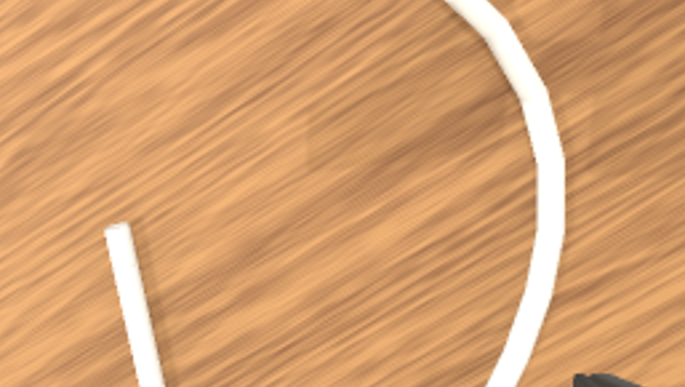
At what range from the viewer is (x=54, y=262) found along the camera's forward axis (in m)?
0.238

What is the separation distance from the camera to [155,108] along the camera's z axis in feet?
0.770

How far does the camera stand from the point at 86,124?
233mm

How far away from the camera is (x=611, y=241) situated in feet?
0.852

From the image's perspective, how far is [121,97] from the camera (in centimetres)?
23.3

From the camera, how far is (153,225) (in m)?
0.240

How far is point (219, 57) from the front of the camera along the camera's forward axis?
0.770 ft

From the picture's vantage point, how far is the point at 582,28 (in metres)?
0.247

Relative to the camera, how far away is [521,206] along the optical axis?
0.254 meters
